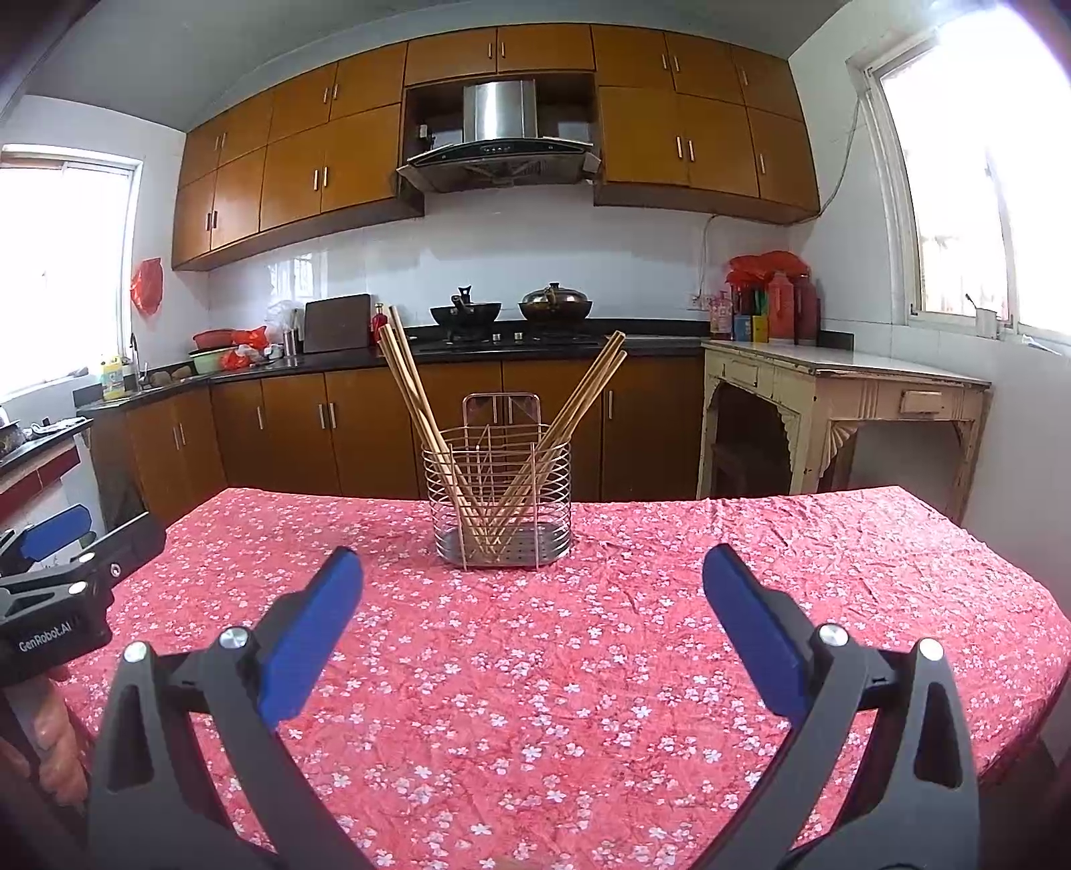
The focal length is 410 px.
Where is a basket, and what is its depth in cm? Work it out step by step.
Position in the image: (515, 518)
Opposite edges: (427, 481), (570, 479)
Size in pixels = √((570 - 427)² + (481 - 479)²) = 143 px
True size ≈ 14.5 cm
Distance from the camera = focal length · true size / size in pixels = 410 · 14.5 / 143 = 41.6 cm
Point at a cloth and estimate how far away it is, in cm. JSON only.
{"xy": [574, 711], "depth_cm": 23.3}
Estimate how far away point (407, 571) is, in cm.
40.0
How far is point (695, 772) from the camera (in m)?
0.172
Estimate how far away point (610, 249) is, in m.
1.887
